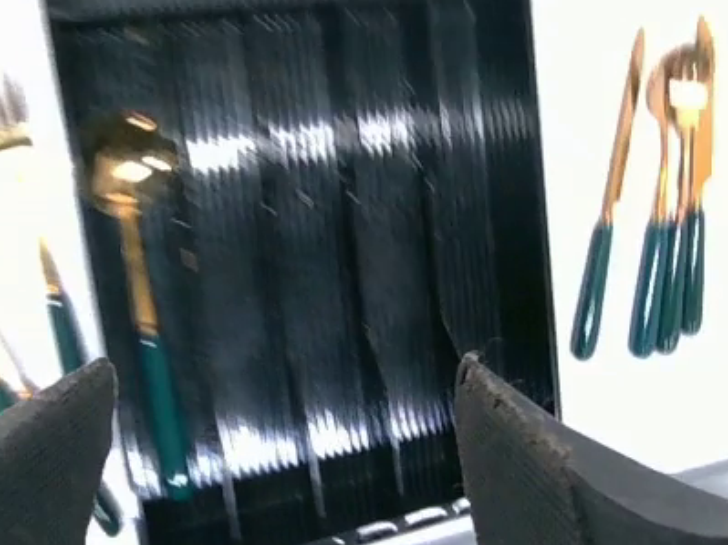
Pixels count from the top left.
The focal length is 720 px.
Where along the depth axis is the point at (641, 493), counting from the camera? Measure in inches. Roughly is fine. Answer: Around 3 inches.
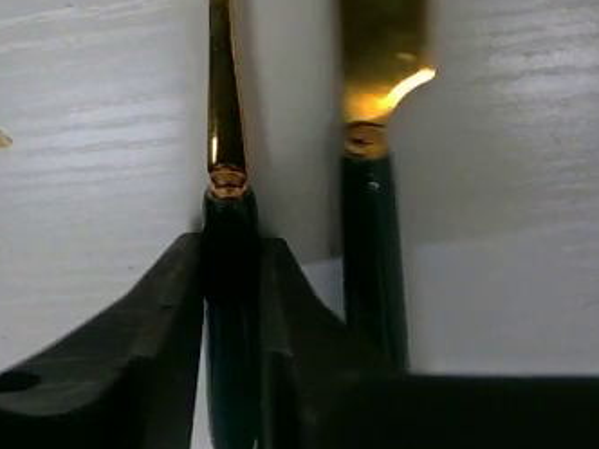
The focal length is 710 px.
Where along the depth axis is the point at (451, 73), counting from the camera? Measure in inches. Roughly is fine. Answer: Around 5 inches.
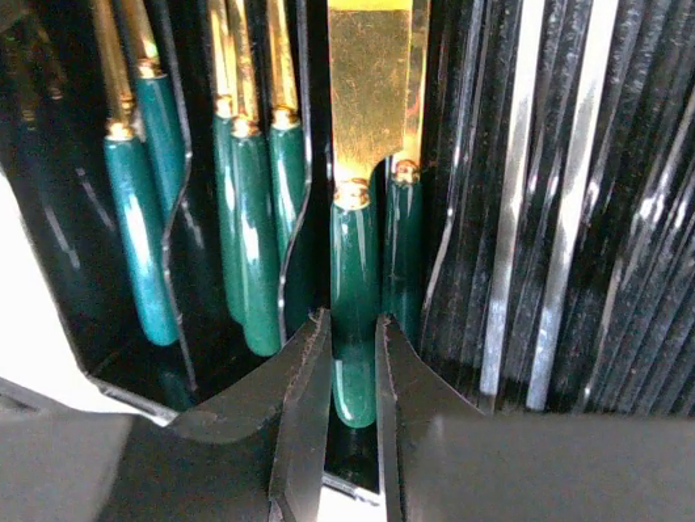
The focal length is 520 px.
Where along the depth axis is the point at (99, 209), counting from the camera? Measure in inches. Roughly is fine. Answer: Around 7 inches.
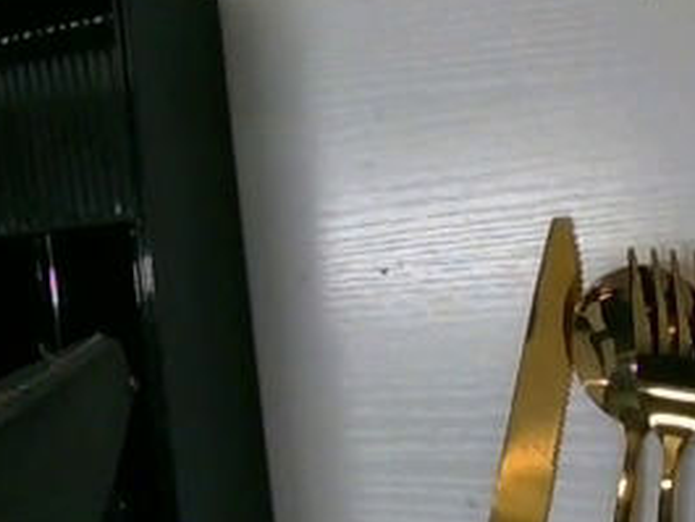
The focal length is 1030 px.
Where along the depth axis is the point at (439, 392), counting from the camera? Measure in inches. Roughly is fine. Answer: Around 12 inches.
